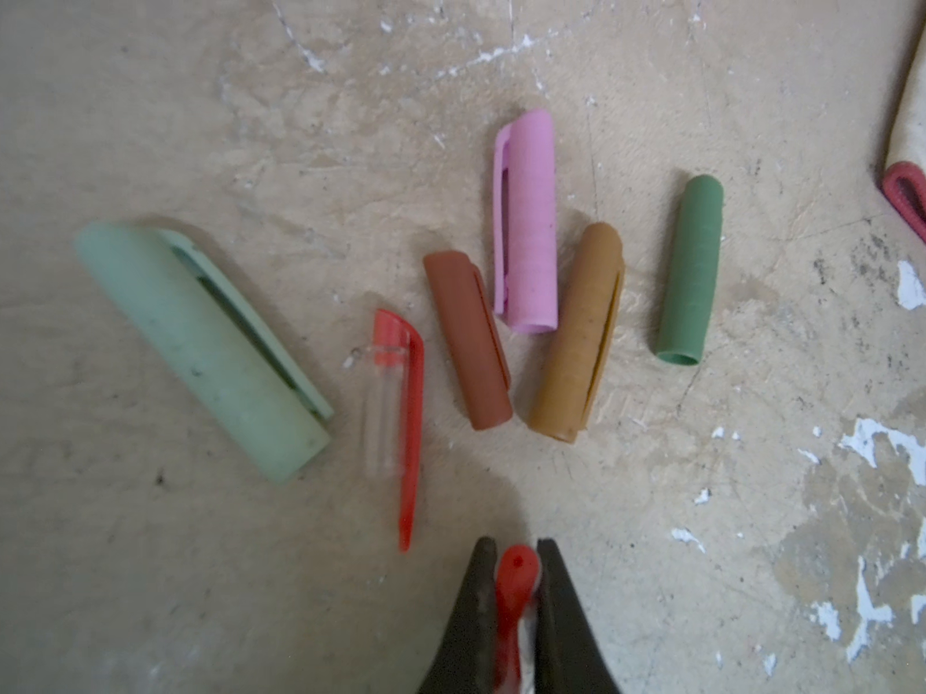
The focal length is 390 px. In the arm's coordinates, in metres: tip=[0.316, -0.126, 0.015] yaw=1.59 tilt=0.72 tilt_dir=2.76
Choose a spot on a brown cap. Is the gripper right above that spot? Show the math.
Brown cap: pixel (453, 273)
Where the gripper would land: (511, 568)
Offset right in the picture ≈ -0.017 m
Offset up in the picture ≈ 0.065 m
Picture right, in the arm's axes = (cos(yaw), sin(yaw)) = (cos(1.59), sin(1.59)) = (-0.019, 1.000)
Picture up, in the arm's axes = (-sin(yaw), cos(yaw)) = (-1.000, -0.019)
Move = offset right × picture right + offset up × picture up = -0.017 × (-0.019, 1.000) + 0.065 × (-1.000, -0.019) = (-0.065, -0.018) m
Target = tip + move = (0.316, -0.126) + (-0.065, -0.018) = (0.251, -0.144) m
Length of the move = √((-0.065)² + (-0.018)²) = 0.067 m
Lined up (within 0.02 m)? 0.067 ≥ 0.02, so no
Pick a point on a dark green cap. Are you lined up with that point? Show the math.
Dark green cap: pixel (692, 278)
Where the gripper would land: (511, 568)
Offset right in the picture ≈ 0.054 m
Offset up in the picture ≈ 0.071 m
Picture right, in the arm's axes = (cos(yaw), sin(yaw)) = (cos(1.59), sin(1.59)) = (-0.019, 1.000)
Picture up, in the arm's axes = (-sin(yaw), cos(yaw)) = (-1.000, -0.019)
Move = offset right × picture right + offset up × picture up = 0.054 × (-0.019, 1.000) + 0.071 × (-1.000, -0.019) = (-0.072, 0.053) m
Target = tip + move = (0.316, -0.126) + (-0.072, 0.053) = (0.244, -0.073) m
Length of the move = √((-0.072)² + 0.053²) = 0.089 m
Lined up (within 0.02 m)? 0.089 ≥ 0.02, so no
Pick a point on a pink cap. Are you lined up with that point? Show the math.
Pink cap: pixel (526, 295)
Where the gripper would land: (511, 568)
Offset right in the picture ≈ 0.001 m
Offset up in the picture ≈ 0.062 m
Picture right, in the arm's axes = (cos(yaw), sin(yaw)) = (cos(1.59), sin(1.59)) = (-0.019, 1.000)
Picture up, in the arm's axes = (-sin(yaw), cos(yaw)) = (-1.000, -0.019)
Move = offset right × picture right + offset up × picture up = 0.001 × (-0.019, 1.000) + 0.062 × (-1.000, -0.019) = (-0.062, 0.000) m
Target = tip + move = (0.316, -0.126) + (-0.062, 0.000) = (0.254, -0.126) m
Length of the move = √((-0.062)² + 0.000²) = 0.062 m
Lined up (within 0.02 m)? 0.062 ≥ 0.02, so no
